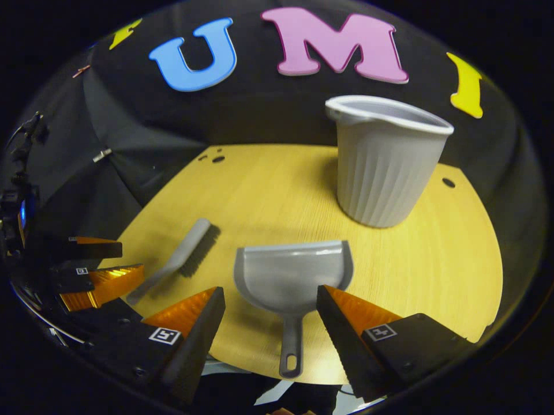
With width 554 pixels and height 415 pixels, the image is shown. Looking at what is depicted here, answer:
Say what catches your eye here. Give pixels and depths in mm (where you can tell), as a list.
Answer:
- yellow wooden desktop (444, 260)
- grey plastic dustpan (294, 277): 298 mm

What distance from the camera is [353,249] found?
12.84 inches

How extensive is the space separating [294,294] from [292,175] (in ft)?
1.215

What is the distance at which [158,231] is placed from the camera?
442 millimetres

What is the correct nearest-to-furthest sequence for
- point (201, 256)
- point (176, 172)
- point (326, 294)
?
point (326, 294)
point (201, 256)
point (176, 172)

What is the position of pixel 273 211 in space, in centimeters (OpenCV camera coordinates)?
(-0.9, 1.2, 43.3)

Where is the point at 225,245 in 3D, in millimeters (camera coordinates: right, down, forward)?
(-110, 93, 377)

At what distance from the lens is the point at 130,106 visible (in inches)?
16.85

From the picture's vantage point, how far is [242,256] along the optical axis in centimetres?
33.3

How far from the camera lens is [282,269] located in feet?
1.024

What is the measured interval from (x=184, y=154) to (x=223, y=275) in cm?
61.7

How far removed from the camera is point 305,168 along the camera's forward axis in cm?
54.8

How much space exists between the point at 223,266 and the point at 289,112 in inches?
20.33

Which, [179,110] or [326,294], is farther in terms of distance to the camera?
[179,110]

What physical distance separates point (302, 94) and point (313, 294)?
1.813ft

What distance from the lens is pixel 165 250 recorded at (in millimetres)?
391

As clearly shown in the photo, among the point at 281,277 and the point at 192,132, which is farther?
the point at 192,132

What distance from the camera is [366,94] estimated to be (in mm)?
376
